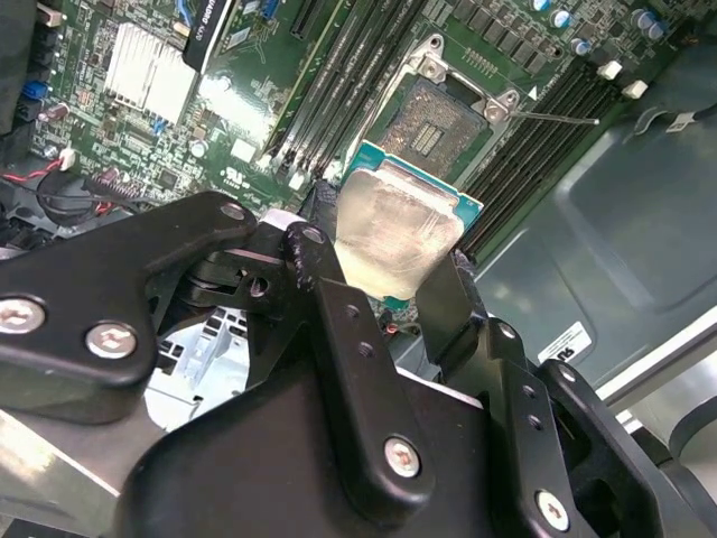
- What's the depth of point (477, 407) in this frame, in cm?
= 9.2
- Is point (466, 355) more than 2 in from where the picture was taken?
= yes
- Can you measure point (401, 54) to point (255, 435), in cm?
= 23.9
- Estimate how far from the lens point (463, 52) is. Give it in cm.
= 24.8
